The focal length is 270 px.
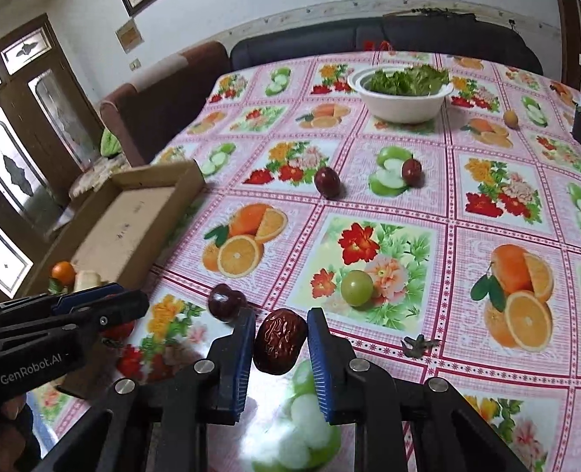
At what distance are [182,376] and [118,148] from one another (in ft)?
8.461

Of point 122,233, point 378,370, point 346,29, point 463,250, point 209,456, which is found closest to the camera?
point 378,370

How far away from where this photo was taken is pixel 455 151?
25.2 cm

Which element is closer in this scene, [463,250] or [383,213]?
[463,250]

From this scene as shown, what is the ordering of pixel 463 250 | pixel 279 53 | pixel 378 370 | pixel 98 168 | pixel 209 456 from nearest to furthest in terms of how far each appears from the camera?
pixel 378 370, pixel 209 456, pixel 463 250, pixel 279 53, pixel 98 168

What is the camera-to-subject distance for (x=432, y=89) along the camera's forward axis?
27.8cm

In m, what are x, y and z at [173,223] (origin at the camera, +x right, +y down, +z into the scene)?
(-0.131, -0.015, 0.277)

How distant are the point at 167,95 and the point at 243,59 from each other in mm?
528

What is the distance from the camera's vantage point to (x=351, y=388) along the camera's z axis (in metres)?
0.070

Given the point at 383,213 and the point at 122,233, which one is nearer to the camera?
the point at 383,213

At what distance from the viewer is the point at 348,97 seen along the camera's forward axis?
1.289 ft

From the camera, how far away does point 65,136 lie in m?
2.030

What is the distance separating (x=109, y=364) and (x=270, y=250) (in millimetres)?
185

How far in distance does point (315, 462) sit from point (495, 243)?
8.08 inches

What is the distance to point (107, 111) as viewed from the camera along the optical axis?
3.259 ft

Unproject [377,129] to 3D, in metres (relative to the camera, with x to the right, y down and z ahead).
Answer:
(0.115, -0.139, 0.315)

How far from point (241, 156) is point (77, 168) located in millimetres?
3111

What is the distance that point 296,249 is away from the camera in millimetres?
222

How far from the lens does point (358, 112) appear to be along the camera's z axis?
361mm

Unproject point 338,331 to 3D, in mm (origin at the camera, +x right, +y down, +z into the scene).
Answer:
(32, 63, 165)

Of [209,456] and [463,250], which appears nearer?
[209,456]

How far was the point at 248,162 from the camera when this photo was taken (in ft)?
1.107

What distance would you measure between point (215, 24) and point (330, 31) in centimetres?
90.4
